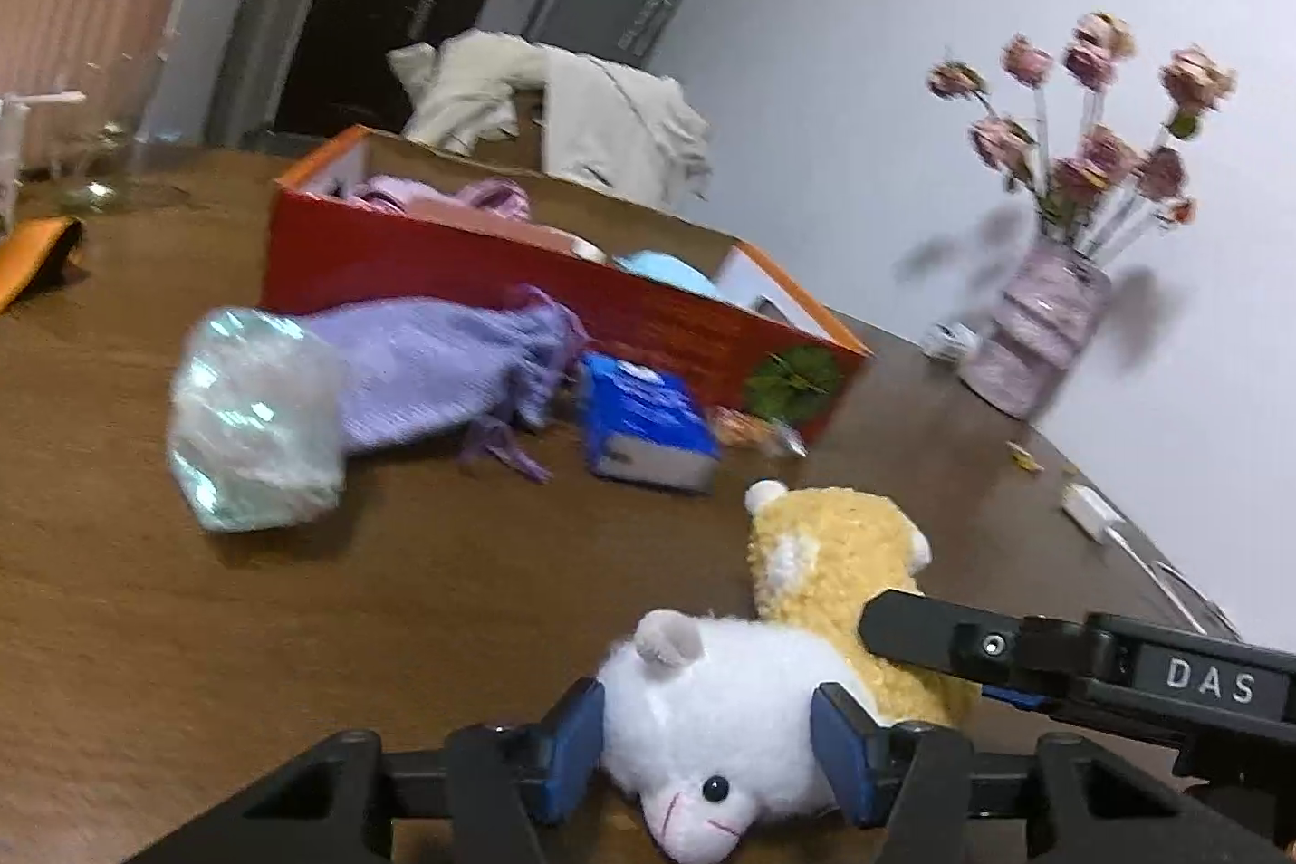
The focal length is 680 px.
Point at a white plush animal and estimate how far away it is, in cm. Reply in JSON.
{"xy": [706, 704], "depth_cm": 14.7}
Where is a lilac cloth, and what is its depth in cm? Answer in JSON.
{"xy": [430, 365], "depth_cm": 23.7}
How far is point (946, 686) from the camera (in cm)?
18.0
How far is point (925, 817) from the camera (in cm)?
7.5
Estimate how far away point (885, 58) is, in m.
1.21
